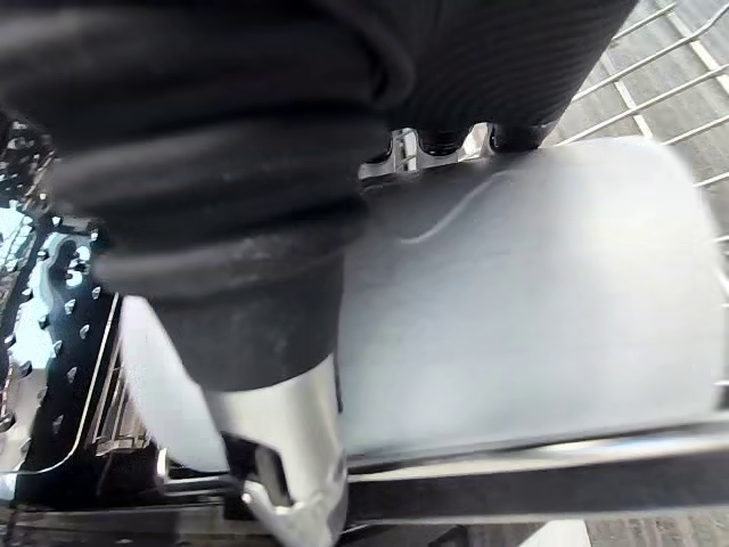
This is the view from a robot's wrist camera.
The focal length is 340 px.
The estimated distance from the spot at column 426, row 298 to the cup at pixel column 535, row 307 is 25 mm.
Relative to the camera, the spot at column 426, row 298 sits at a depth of 84 mm.
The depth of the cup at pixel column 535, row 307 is 80 mm.
